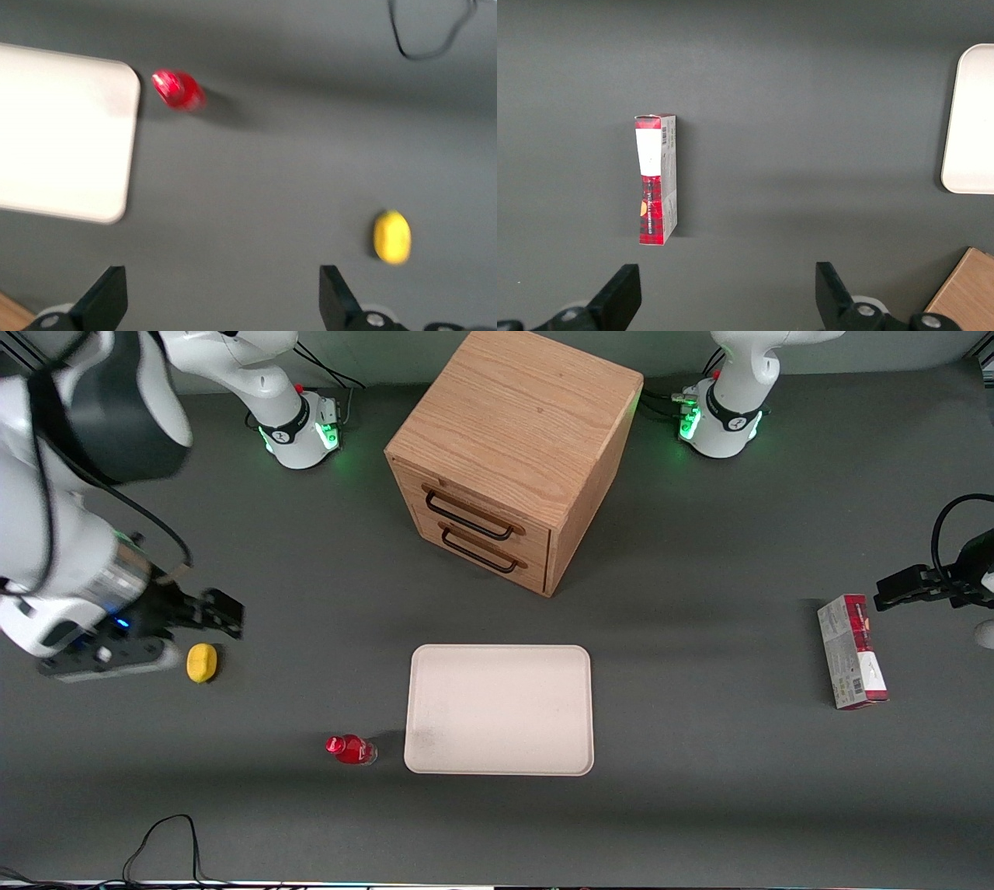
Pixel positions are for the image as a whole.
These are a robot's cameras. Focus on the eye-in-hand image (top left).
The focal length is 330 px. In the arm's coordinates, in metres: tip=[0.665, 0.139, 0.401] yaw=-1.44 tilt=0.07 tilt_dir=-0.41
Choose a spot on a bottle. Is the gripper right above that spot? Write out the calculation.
Bottle: pixel (176, 89)
Going straight down, the gripper lands at: (227, 174)
Offset right in the picture ≈ -0.055 m
Offset up in the picture ≈ 0.121 m
Picture right, in the arm's axes = (cos(yaw), sin(yaw)) = (cos(-1.44), sin(-1.44)) = (0.130, -0.991)
Picture up, in the arm's axes = (-sin(yaw), cos(yaw)) = (0.991, 0.130)
Move = offset right × picture right + offset up × picture up = -0.055 × (0.130, -0.991) + 0.121 × (0.991, 0.130) = (0.113, 0.070) m
Target = tip + move = (0.665, 0.139) + (0.113, 0.070) = (0.778, 0.209) m
Distance to move = √(0.113² + 0.070²) = 0.133 m
Lined up (within 0.02 m)? 0.133 ≥ 0.02, so no
